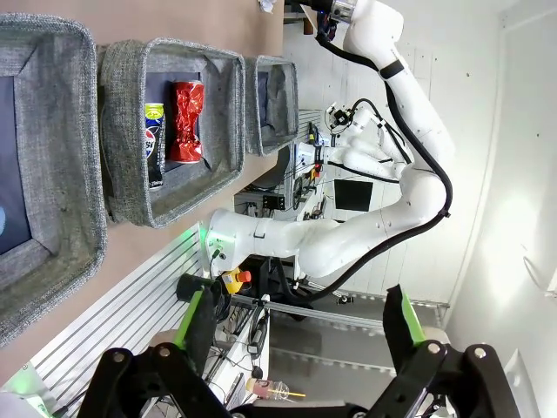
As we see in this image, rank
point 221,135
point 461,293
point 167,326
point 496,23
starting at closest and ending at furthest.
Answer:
1. point 221,135
2. point 167,326
3. point 496,23
4. point 461,293

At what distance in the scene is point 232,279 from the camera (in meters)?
1.027

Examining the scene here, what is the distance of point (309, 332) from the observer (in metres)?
3.601

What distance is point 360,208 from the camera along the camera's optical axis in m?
2.730

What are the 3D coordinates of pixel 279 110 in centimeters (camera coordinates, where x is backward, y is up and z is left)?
(-86.5, 29.6, 0.3)

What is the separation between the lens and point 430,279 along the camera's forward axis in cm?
374.1

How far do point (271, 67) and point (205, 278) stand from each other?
612 mm

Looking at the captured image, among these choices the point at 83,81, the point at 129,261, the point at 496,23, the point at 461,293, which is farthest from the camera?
the point at 461,293

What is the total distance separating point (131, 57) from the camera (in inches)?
10.58

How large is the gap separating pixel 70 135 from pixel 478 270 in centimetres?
378.0

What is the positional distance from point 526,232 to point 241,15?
8.789 ft

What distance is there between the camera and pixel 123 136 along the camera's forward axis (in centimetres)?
30.3

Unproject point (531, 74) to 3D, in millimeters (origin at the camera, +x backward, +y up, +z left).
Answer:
(-1958, 1244, -2231)

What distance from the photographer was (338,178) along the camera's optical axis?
2719mm

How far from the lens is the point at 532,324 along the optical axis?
1726mm

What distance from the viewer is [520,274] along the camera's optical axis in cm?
206.8

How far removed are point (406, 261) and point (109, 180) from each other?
3.914 metres

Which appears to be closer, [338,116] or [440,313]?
[338,116]

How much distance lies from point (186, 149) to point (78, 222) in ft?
0.717

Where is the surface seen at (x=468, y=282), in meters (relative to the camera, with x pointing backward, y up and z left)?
(-3.250, -0.817, -2.242)

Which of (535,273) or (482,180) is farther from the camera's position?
(482,180)

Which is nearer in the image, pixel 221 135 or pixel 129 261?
pixel 129 261

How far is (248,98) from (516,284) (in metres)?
2.693
